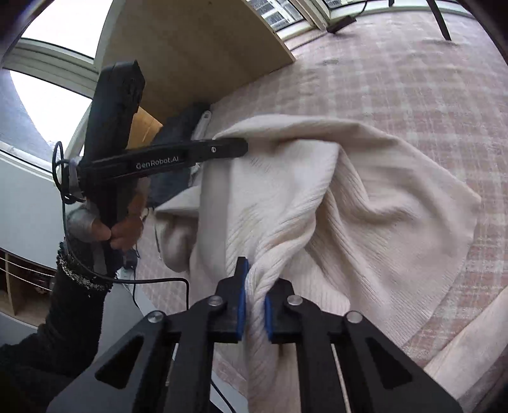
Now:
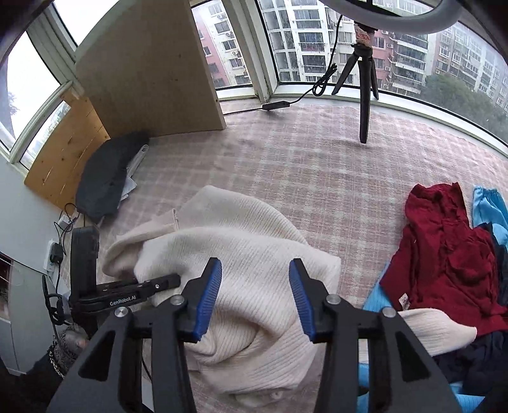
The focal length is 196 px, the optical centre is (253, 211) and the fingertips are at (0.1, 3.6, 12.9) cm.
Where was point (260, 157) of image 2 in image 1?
[354, 69]
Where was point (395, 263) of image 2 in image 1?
out of view
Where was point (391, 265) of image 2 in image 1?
out of view
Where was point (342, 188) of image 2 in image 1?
[462, 83]
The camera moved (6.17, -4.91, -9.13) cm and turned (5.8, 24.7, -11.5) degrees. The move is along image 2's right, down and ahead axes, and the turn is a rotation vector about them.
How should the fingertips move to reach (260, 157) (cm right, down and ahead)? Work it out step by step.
In image 1: (354, 69)
Lens distortion: too large to triangulate
Depth by eye ≈ 33.3 cm
Right of the camera ≈ 1.2 cm
Down from the camera ≈ -9.5 cm
From the fingertips = (right, down, depth) - fingertips = (1.2, -9.5, 33.3) - (0.1, 3.6, 12.9) = (1.1, -13.1, 20.4) cm
Would closing now pinch that exact spot? no
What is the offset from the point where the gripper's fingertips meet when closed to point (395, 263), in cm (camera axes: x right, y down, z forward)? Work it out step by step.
In image 1: out of view, so can't triangulate
Depth by eye ≈ 19.2 cm
Right of the camera ≈ 17.8 cm
Down from the camera ≈ 6.5 cm
From the fingertips = (right, down, depth) - fingertips = (17.8, 6.5, 19.2) - (0.1, 3.6, 12.9) = (17.7, 2.9, 6.3) cm
Would closing now pinch that exact spot? no
